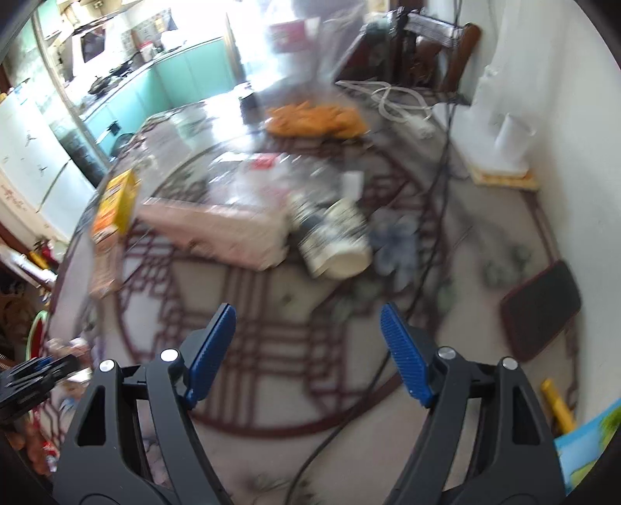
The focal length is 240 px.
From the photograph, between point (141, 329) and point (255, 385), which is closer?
point (255, 385)

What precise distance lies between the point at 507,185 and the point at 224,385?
17.85 inches

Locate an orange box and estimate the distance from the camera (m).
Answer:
[116,205], 0.277 m

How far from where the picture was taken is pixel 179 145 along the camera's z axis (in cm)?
39.8

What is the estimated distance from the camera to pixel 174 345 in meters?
0.204

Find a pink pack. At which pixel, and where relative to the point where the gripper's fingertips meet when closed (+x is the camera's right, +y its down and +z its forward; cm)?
(217,229), offset (-8.7, -4.9, 8.4)

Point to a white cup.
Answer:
(509, 140)

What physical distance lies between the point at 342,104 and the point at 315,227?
21.1 centimetres

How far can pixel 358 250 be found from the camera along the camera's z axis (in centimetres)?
18.7

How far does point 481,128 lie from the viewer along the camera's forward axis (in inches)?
12.08

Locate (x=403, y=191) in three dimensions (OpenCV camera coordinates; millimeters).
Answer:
(117, -65, 277)

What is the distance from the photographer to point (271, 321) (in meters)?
0.212

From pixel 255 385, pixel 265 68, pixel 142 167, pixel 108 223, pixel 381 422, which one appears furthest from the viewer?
pixel 142 167

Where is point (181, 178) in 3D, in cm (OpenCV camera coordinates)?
(-20.8, -10.5, 33.8)

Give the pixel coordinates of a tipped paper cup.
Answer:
[337,241]

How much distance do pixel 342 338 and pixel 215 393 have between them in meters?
0.132

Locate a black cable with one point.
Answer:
(388, 349)

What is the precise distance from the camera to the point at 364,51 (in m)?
0.705

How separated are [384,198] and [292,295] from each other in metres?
0.156

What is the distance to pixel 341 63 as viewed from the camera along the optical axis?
9.78 inches

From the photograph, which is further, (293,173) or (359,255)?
(293,173)

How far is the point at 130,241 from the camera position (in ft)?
0.930
